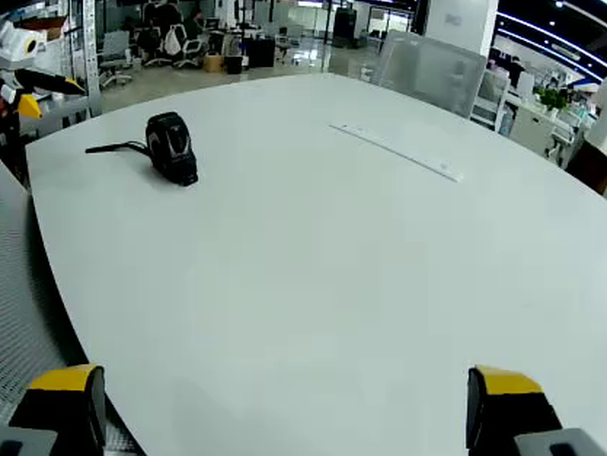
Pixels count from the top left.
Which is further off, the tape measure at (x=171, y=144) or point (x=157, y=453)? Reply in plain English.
My answer is the tape measure at (x=171, y=144).
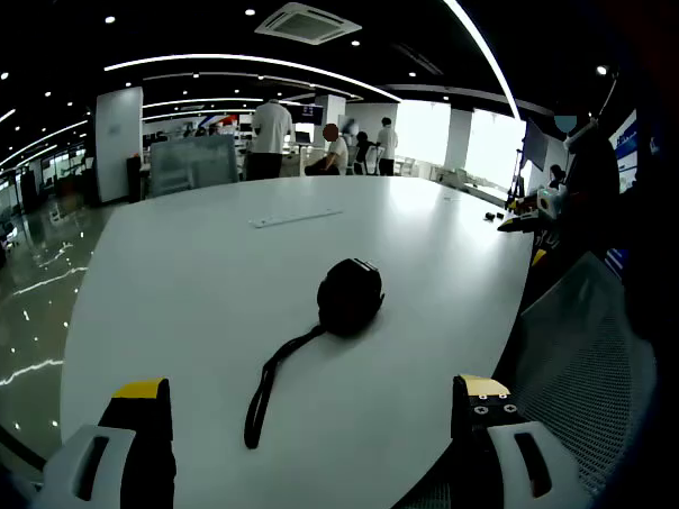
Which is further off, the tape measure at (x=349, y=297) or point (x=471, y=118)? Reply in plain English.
My answer is point (x=471, y=118).
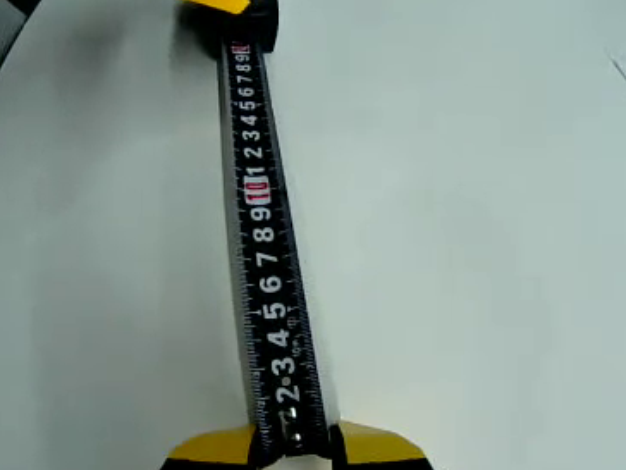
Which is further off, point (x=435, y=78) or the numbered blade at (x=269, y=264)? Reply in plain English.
My answer is point (x=435, y=78).
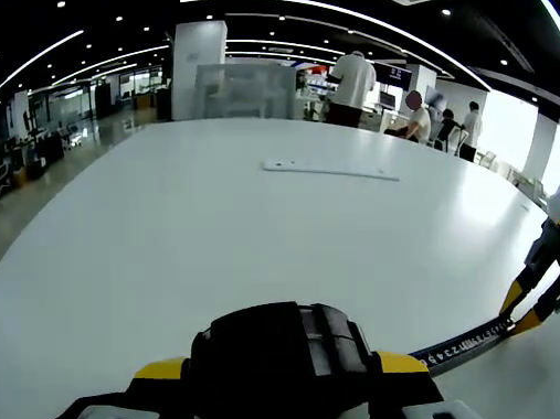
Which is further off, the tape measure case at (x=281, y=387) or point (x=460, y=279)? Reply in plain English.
My answer is point (x=460, y=279).
